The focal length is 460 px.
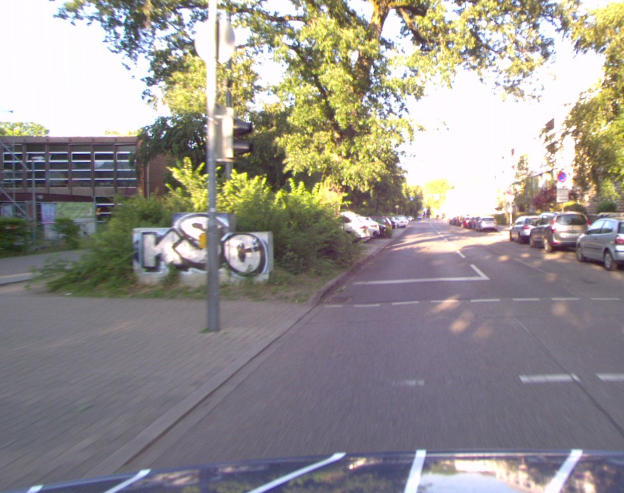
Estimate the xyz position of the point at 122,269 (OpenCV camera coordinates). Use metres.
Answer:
(-3.42, 0.40, 10.03)

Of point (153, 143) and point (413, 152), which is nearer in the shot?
point (413, 152)

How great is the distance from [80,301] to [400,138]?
1194cm

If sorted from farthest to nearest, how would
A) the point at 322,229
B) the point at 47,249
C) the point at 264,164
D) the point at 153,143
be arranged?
the point at 264,164, the point at 153,143, the point at 47,249, the point at 322,229

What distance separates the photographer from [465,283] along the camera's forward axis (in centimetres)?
1225

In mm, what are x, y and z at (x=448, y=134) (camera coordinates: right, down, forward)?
(5026, -4075, 15907)

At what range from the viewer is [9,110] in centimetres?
2985

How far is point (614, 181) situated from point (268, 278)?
1590 cm

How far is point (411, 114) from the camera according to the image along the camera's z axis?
1754cm

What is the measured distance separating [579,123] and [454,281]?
35.0 ft

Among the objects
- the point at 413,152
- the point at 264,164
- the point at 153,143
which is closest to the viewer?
the point at 413,152

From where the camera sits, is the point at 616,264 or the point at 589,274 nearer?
the point at 616,264

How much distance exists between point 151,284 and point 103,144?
131ft

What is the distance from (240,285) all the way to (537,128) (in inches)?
2275

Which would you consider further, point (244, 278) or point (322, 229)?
point (322, 229)

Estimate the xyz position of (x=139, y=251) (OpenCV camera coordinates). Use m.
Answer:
(-3.21, 0.06, 10.27)

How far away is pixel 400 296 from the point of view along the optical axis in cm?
957

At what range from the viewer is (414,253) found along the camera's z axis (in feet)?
62.9

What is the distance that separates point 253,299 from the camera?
9.36m

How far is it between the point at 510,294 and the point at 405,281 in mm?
2722

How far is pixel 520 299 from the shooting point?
943 cm

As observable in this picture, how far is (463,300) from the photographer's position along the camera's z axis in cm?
982

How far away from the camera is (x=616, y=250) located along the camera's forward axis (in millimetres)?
10548
